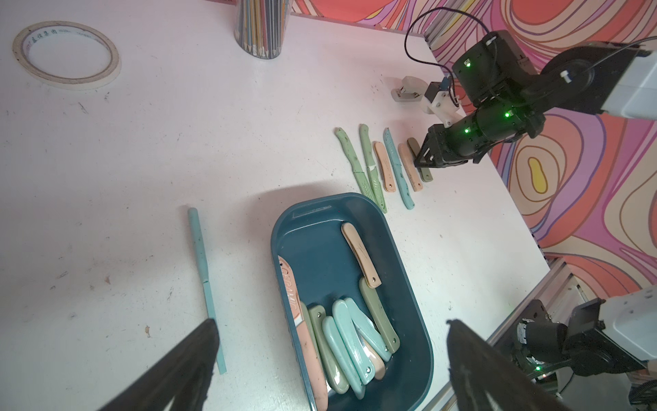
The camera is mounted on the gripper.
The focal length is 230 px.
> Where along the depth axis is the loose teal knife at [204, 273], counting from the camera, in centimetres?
26.1 cm
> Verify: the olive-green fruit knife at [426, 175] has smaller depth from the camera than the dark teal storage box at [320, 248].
no
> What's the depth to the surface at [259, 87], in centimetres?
38.9 cm
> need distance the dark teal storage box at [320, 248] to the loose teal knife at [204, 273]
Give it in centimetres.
14.7 cm
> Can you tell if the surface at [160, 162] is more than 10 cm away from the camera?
yes
